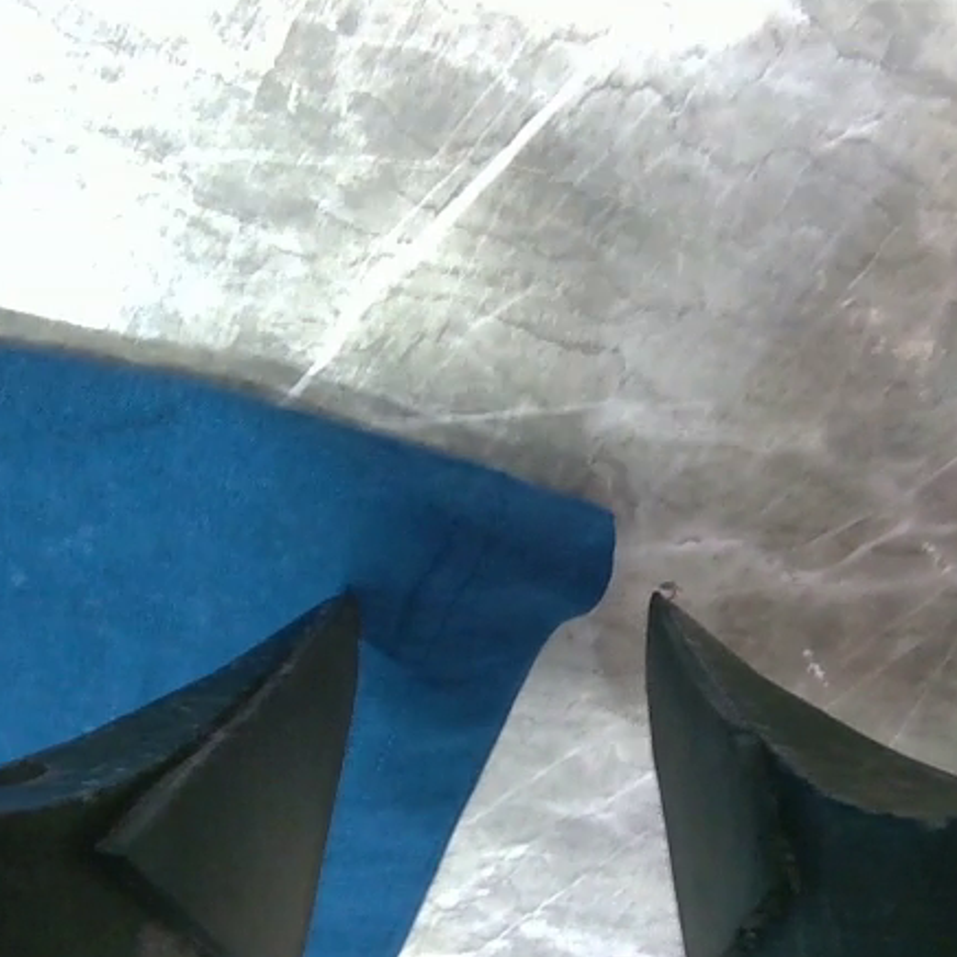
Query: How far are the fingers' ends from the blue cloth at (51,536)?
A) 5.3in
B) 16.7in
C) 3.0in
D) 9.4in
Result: C
